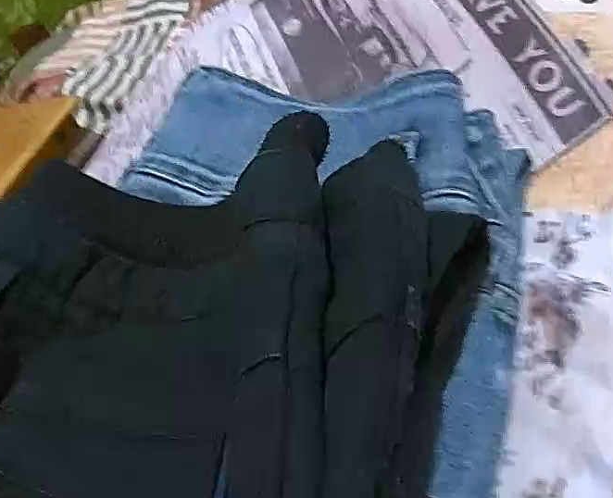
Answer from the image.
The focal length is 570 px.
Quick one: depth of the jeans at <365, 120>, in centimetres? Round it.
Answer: 25 centimetres
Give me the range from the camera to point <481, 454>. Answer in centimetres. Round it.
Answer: 14 centimetres
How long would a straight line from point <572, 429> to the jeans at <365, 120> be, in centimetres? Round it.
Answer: 16 centimetres
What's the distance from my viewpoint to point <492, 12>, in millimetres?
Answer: 294 millimetres
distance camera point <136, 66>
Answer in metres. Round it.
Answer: 0.66 metres
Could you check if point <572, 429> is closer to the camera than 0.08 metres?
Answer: No
